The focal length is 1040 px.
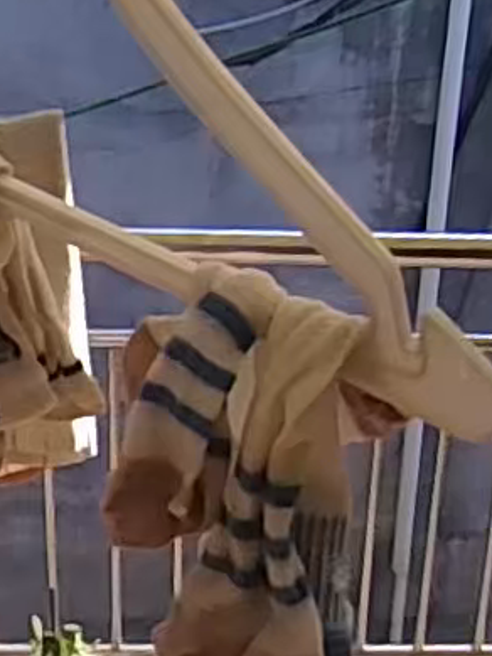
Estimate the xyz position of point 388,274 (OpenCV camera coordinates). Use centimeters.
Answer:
(3.3, -1.2, 24.1)

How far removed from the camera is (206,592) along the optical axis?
0.908 feet

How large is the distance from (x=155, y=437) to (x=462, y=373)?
0.08 metres

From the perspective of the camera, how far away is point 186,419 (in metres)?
0.26

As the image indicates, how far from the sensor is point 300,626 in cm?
26.4

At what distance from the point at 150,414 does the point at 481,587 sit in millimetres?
1896

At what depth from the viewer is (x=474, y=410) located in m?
0.23

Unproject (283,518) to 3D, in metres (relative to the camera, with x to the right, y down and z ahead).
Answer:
(0.009, 0.047, 0.260)

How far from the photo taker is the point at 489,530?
2.02 m

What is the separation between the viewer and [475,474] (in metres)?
2.00

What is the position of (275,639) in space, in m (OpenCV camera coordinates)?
(0.008, 0.080, 0.269)

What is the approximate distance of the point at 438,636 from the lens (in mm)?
2082

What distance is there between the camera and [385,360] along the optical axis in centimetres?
24.6
